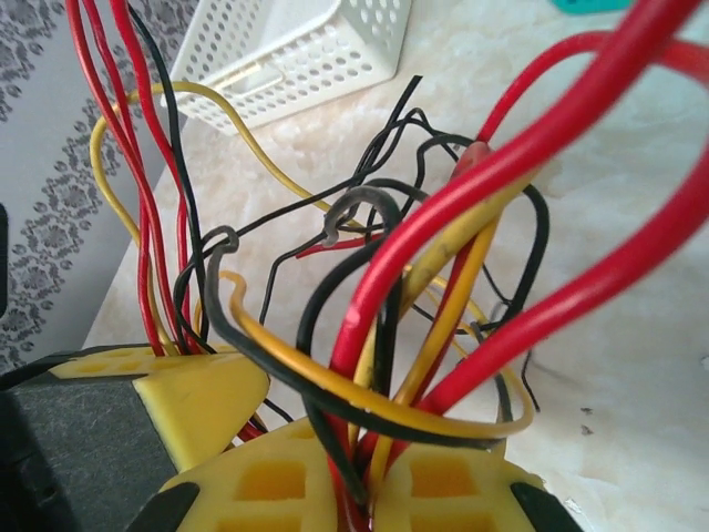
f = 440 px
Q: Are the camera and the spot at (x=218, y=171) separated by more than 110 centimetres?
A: Nope
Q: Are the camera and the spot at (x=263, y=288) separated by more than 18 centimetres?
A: Yep
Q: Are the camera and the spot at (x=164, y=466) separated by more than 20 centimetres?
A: Nope
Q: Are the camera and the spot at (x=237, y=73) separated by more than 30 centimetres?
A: Yep
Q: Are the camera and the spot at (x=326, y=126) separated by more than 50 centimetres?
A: Nope
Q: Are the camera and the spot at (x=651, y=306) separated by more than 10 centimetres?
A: Yep
